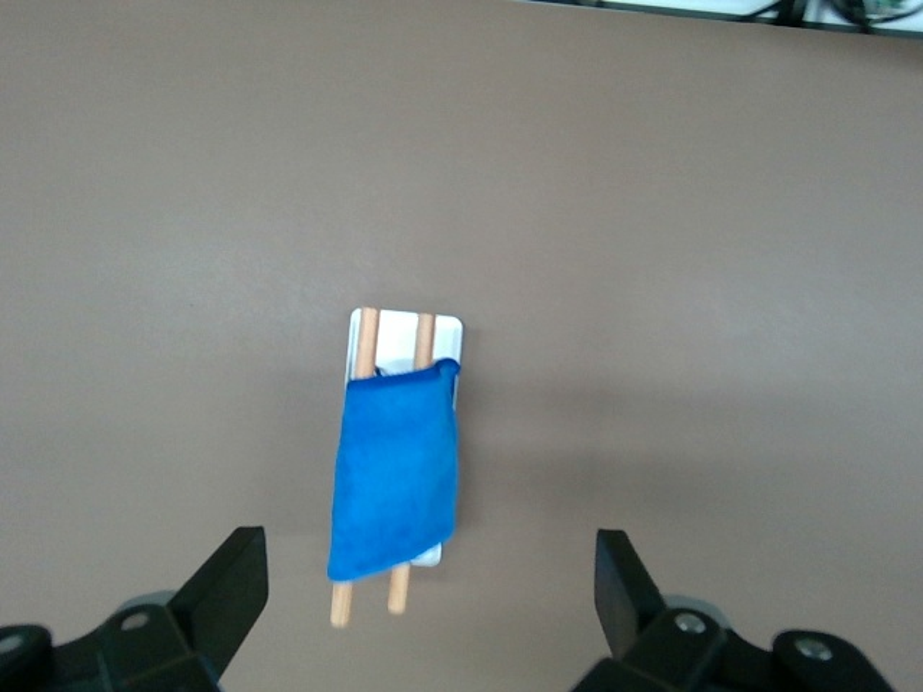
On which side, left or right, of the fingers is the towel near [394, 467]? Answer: left
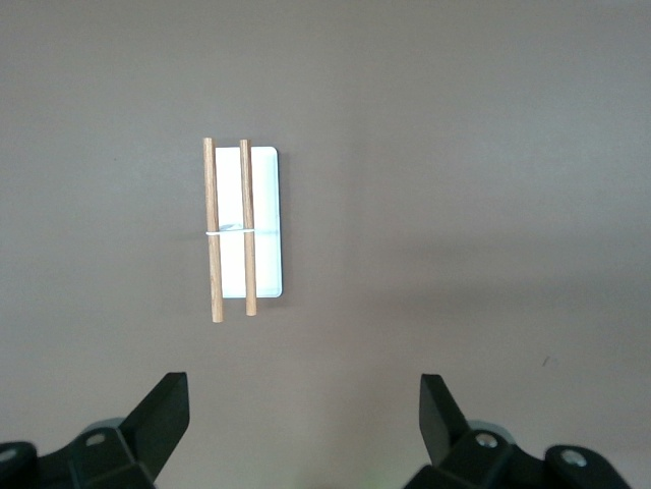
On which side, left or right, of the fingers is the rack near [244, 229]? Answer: left
